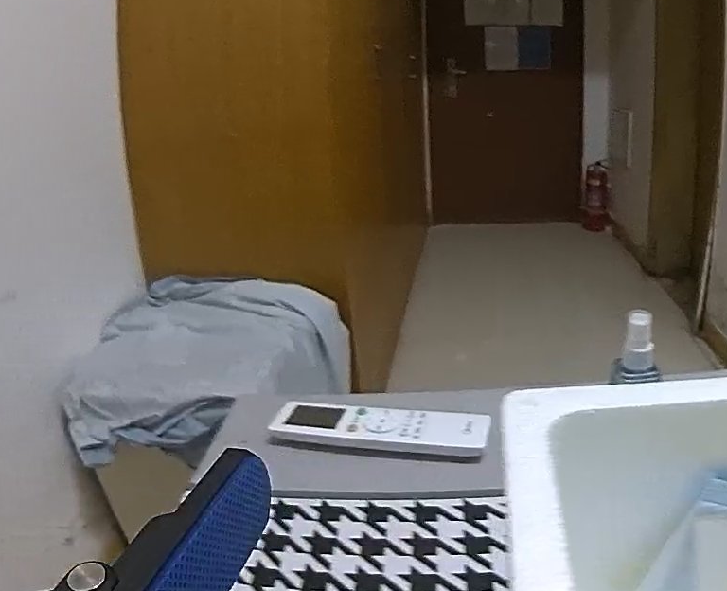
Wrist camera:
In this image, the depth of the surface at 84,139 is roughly 1.27 m.
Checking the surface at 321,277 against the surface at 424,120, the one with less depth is the surface at 321,277.
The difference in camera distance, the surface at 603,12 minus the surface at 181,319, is 1.86 m.
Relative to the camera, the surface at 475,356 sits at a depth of 2.20 m.
